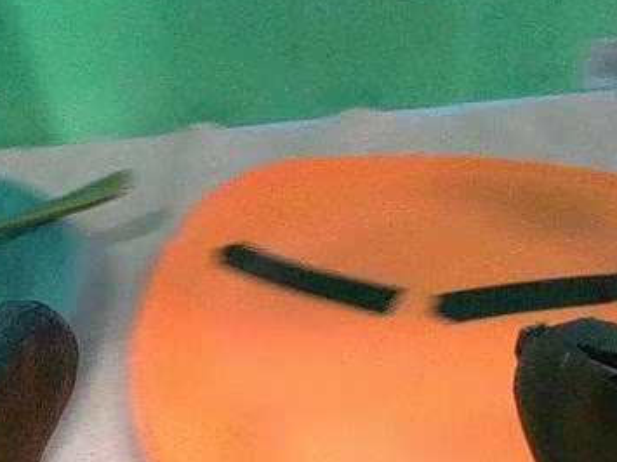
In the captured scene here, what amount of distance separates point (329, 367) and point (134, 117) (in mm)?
234

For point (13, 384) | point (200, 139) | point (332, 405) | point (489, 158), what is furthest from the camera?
point (200, 139)

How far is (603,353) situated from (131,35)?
352 millimetres

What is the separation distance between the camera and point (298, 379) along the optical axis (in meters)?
0.235

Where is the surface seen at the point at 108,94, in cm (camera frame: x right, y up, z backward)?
(-11.6, 7.9, -40.6)

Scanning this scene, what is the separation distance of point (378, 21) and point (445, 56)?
0.138 ft

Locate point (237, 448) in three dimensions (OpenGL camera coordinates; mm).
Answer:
(-22, -67, -210)

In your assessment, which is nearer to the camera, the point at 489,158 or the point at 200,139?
the point at 489,158

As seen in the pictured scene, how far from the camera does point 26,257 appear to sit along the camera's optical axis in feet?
0.910

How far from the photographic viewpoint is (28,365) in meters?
0.079

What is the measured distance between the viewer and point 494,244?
29.0cm

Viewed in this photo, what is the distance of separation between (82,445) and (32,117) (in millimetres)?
254

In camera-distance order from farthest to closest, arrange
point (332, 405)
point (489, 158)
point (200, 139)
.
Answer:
point (200, 139) → point (489, 158) → point (332, 405)

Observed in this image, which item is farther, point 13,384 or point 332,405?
point 332,405

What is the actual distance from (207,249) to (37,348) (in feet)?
0.695

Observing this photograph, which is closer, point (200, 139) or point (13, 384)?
point (13, 384)

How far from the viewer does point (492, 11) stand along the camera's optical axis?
38.3 centimetres

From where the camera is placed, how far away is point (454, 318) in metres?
0.257

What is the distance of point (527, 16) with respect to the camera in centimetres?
38.5

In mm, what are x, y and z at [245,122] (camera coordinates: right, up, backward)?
(-37, 63, -415)

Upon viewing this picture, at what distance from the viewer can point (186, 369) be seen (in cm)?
23.9

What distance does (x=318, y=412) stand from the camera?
22.2cm

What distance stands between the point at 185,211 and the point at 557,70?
0.216 meters
